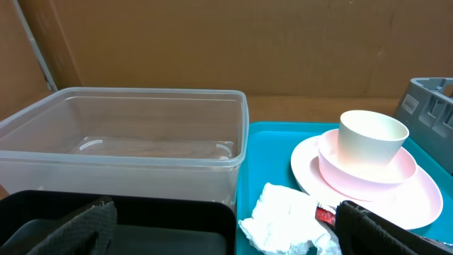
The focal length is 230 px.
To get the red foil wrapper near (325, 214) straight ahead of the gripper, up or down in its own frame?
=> down
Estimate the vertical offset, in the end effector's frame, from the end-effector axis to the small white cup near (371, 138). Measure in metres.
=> down by 0.055
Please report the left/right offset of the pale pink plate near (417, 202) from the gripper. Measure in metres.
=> right by 0.239
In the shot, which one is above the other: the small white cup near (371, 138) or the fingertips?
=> the small white cup near (371, 138)
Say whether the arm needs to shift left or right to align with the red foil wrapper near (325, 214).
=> right
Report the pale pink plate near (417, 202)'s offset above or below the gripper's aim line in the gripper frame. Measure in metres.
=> down by 0.136
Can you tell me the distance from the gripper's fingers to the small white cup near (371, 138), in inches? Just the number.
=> 9.5
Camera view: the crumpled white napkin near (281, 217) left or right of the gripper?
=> right
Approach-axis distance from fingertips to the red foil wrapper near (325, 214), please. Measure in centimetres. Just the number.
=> 10.6
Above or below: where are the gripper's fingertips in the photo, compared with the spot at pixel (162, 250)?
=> above
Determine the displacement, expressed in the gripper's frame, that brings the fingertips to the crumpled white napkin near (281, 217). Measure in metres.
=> right by 0.056, down by 0.114 and forward by 0.101
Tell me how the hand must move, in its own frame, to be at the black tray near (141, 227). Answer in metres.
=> left by 0.101, down by 0.153 and forward by 0.122
